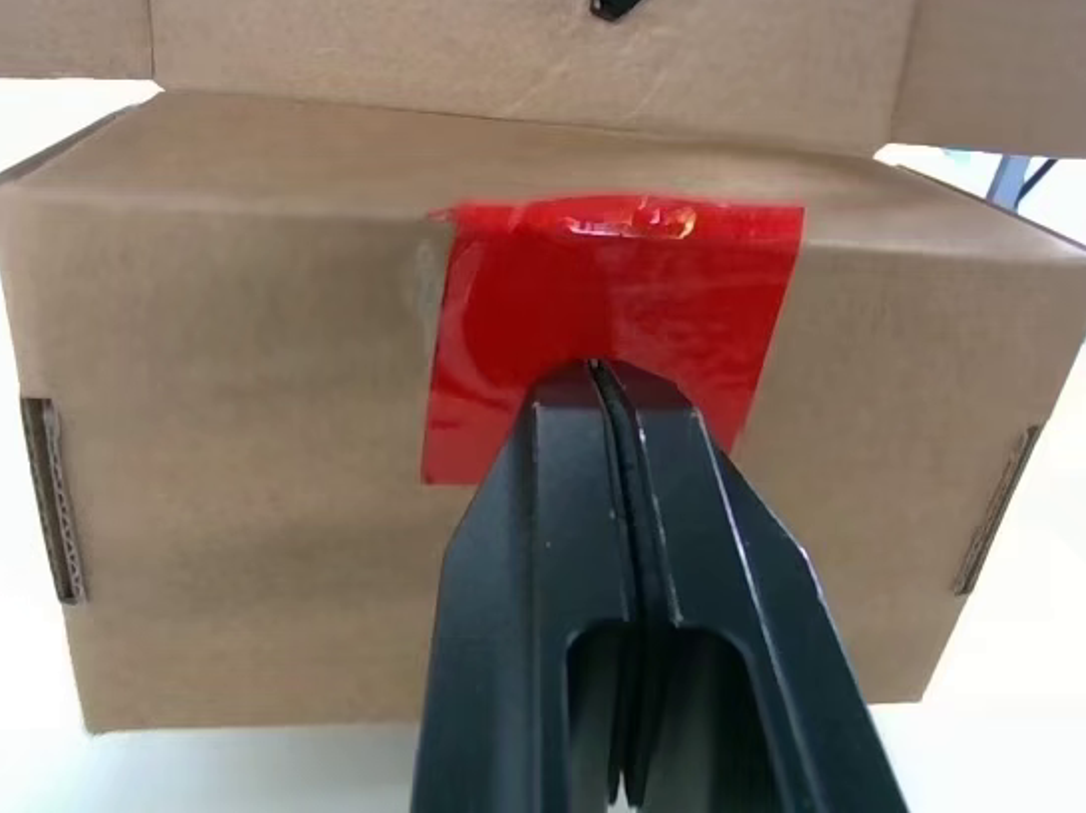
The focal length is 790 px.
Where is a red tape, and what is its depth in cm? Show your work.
Position in the image: (600, 287)
Opposite edges: (437, 340), (772, 340)
Size in pixels = 772 - 437 = 335 px
Actual size ≈ 4.4 cm
Depth = focal length · actual size / size in pixels = 790 · 4.4 / 335 = 10.4 cm
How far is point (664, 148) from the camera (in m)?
0.148
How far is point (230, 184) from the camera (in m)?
0.095
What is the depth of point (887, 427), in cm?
11.3
